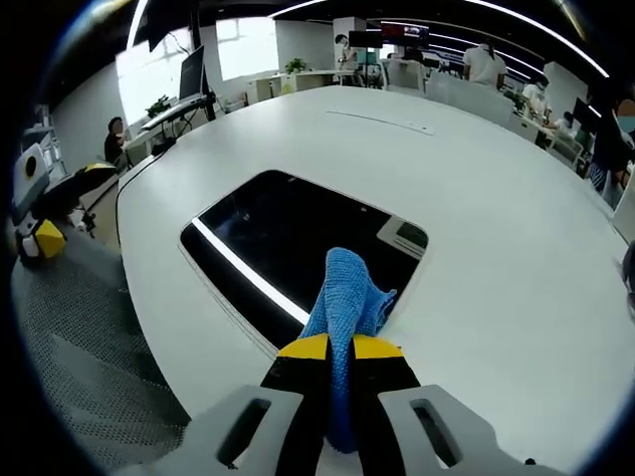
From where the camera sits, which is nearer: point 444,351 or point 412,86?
point 444,351

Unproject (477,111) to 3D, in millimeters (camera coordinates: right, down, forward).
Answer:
(737, -600, 644)

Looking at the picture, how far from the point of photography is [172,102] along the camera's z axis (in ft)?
5.782

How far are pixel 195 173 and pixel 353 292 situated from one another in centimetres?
35.3

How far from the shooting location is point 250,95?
3.755 m

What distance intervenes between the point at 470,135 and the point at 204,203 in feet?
2.033

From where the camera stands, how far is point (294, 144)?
0.351m

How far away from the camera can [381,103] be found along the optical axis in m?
0.593

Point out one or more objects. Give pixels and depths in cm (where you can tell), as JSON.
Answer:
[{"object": "blue cloth", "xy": [347, 308], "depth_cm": 10.6}, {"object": "monitor", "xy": [190, 68]}]

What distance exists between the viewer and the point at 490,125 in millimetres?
538

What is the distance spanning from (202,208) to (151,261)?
0.315 feet

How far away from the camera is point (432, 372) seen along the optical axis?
0.101m

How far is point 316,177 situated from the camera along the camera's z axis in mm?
261

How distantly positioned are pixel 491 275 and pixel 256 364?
20.4 centimetres

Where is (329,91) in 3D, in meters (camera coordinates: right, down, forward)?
(0.045, -0.692, 0.829)

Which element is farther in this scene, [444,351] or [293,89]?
[293,89]

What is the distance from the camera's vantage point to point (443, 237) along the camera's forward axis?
0.580 ft

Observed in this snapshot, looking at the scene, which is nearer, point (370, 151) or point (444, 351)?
point (444, 351)
